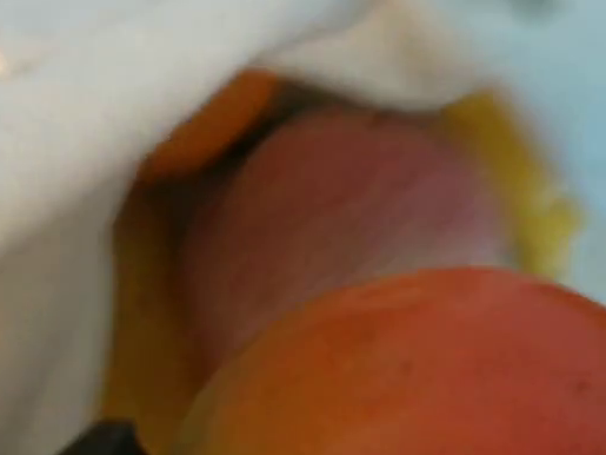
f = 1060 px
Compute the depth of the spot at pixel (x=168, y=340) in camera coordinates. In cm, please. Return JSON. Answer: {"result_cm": 24.3}
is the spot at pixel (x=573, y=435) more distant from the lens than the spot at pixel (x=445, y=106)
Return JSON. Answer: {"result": false}
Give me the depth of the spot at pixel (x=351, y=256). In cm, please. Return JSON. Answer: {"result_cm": 22.7}
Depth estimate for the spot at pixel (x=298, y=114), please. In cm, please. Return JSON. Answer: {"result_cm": 24.4}
